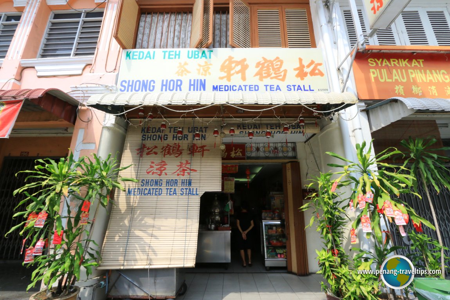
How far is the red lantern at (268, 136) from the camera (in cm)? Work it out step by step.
Edge pixels: (268, 130), (268, 147)
Real size: about 38.7 cm
Size in pixels = 147 - 130 = 17 px
Focal length: about 210 px
Distance from the camera = focal length * real size / size in pixels = 210 * 38.7 / 17 = 478.1 cm
